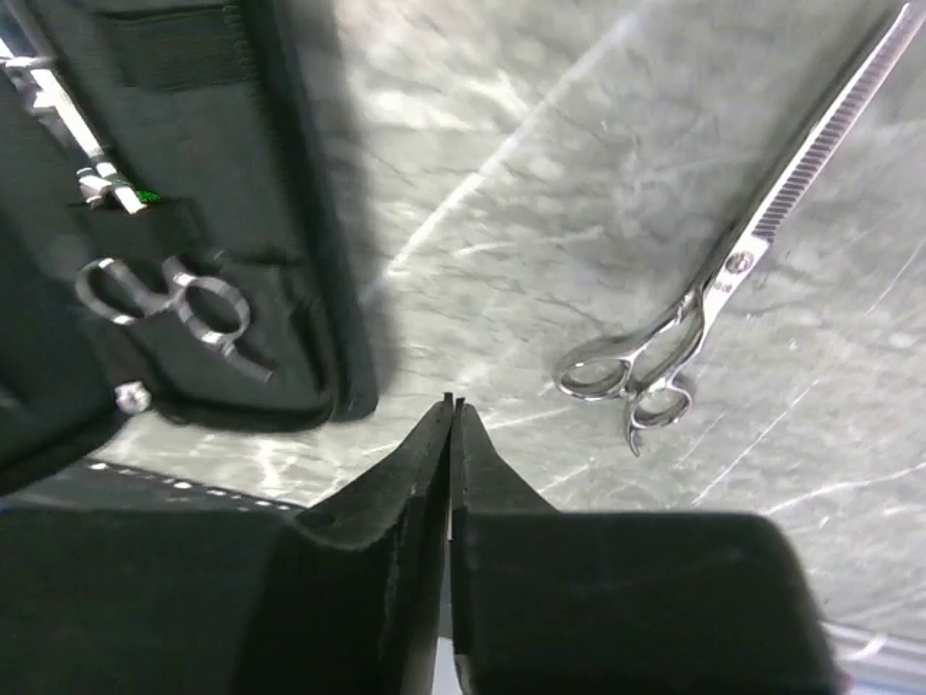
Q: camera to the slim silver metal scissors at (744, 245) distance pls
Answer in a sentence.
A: The slim silver metal scissors at (744, 245) has a depth from the camera of 0.168 metres.
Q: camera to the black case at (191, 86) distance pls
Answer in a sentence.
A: The black case at (191, 86) has a depth from the camera of 0.141 metres.
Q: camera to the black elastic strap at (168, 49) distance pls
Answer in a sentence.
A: The black elastic strap at (168, 49) has a depth from the camera of 0.135 metres.
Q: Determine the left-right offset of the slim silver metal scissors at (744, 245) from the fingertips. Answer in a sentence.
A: The arm's lateral step to align the jaws with the slim silver metal scissors at (744, 245) is 0.085 metres right.
